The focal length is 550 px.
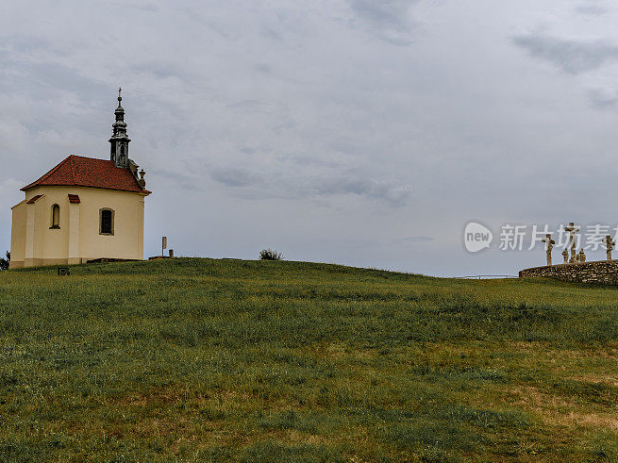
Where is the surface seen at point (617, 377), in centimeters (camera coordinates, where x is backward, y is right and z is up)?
(-1354, 757, -360)

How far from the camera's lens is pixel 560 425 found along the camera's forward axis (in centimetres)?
968

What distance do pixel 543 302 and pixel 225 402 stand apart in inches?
685

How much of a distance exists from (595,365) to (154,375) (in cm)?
1135

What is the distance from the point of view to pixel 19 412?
33.0 feet

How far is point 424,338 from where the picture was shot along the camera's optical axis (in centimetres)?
1695

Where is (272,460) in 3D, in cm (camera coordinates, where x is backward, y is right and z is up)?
(-783, -53, -331)

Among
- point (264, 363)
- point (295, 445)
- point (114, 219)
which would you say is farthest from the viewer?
point (114, 219)

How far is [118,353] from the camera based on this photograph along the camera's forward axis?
1401 cm

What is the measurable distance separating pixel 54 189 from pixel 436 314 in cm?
3401

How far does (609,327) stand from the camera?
1846 cm

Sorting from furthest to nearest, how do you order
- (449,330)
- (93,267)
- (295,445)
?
(93,267) > (449,330) > (295,445)

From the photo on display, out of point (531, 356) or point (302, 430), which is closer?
point (302, 430)

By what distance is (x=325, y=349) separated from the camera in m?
15.6

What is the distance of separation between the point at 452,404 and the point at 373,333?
21.5 ft

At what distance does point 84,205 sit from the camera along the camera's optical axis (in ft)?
140

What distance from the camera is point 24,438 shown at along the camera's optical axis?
8.73 m

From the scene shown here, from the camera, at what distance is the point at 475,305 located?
2179 centimetres

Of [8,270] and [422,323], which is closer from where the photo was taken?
[422,323]

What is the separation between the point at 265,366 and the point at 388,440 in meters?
5.16

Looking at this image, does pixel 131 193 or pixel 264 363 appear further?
pixel 131 193

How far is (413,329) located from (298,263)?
78.9 ft

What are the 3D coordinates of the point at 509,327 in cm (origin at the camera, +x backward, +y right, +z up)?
(-1877, 683, -329)
